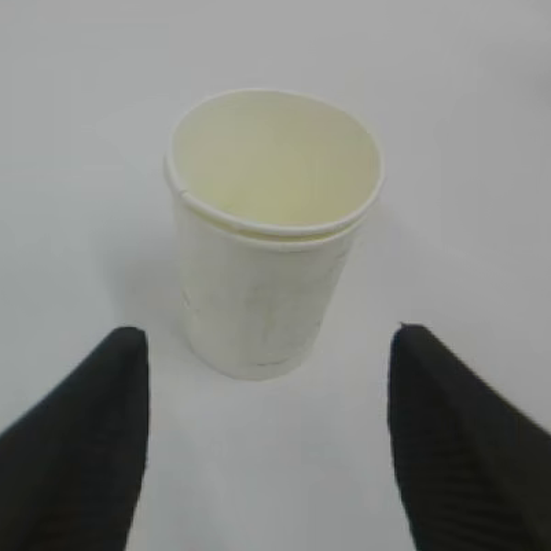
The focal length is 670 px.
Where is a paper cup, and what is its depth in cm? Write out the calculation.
Position in the image: (274, 173)
Opposite edges: (195, 350), (304, 96)
Apparent span = √((304 − 195)² + (350 − 96)²) = 276 px
True span ≈ 10.3 cm
Depth = focal length × true span ÷ apparent span = 670 × 10.3 ÷ 276 = 25.0 cm
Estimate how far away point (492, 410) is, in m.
0.087
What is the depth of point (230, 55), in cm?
43.8
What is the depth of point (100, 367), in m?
0.099
